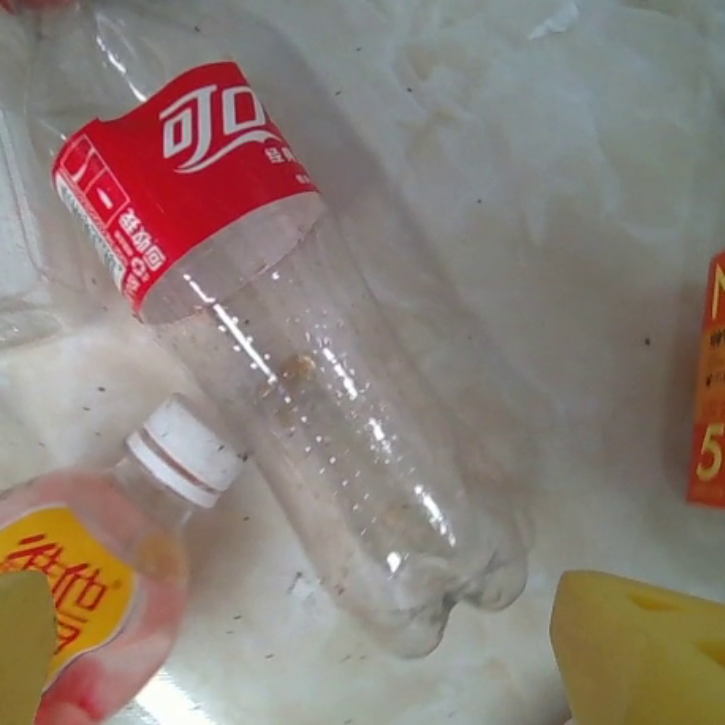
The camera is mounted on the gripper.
On screen, must the pink peach-tea bottle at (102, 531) move down or up to reach the red-and-white label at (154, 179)?
Up.
In the photo, do the fingertips sit to the right or to the left of the pink peach-tea bottle?
Right.
Could you check whether the gripper is right or left of the red-and-white label in this image?
Right.
